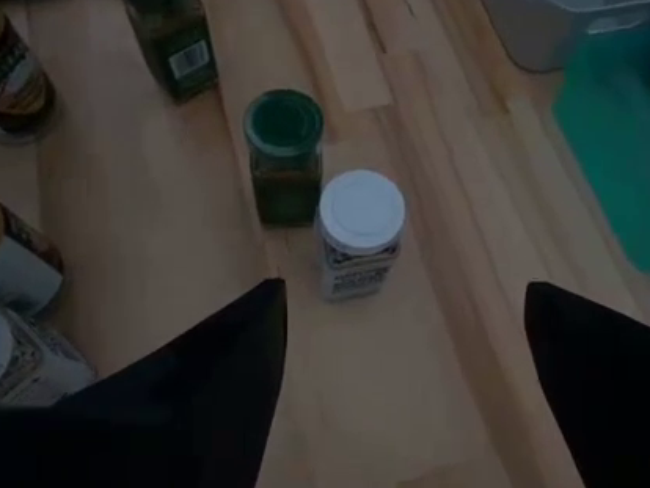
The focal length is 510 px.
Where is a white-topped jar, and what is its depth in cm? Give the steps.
Position in the image: (360, 209)
Edges: (319, 235), (399, 235)
Size in the image = 399 - 319 = 80 px
Actual size ≈ 4.2 cm
Depth = focal length * actual size / size in the image = 510 * 4.2 / 80 = 26.8 cm
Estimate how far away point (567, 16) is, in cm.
39.1
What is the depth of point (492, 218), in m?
0.40
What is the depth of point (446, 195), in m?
0.40
